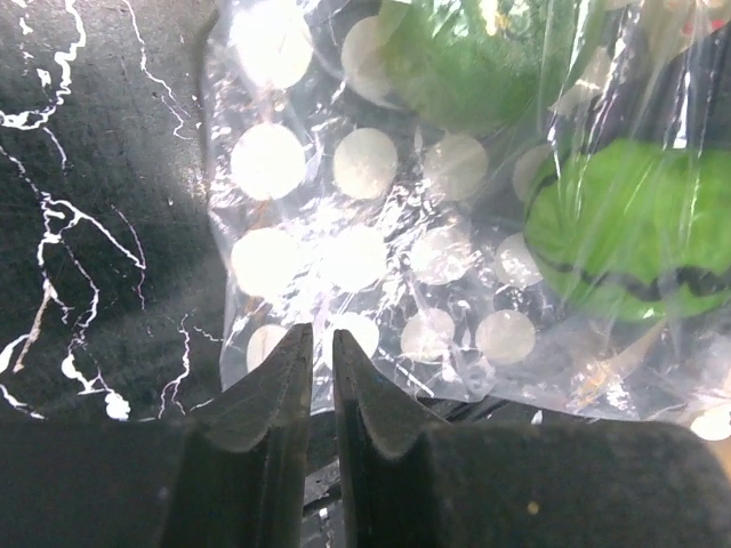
Query: Depth to the spot at pixel (517,408), please.
A: 337.7 centimetres
B: 73.7 centimetres
C: 34.4 centimetres
D: 157.8 centimetres
Result: C
Query: Along the optical axis, what's the offset from the spot at pixel (10,262) to the spot at pixel (224,367)?
A: 5.6 centimetres
B: 3.5 centimetres
C: 2.2 centimetres
D: 9.0 centimetres
Result: A
Query: Depth of the spot at pixel (259,218) from the viewer?
A: 19.5 centimetres
B: 12.9 centimetres
Result: A
Query: Estimate how far from the lens the spot at pixel (361,421) is.
A: 7.9 centimetres
B: 14.1 centimetres
Result: A
Query: The spot at pixel (460,409) — depth?
A: 31.9 centimetres
B: 50.9 centimetres
Result: A
Query: distance from camera to the spot at pixel (610,498)?
A: 3.1 centimetres
B: 2.0 centimetres
C: 4.9 centimetres
Result: A
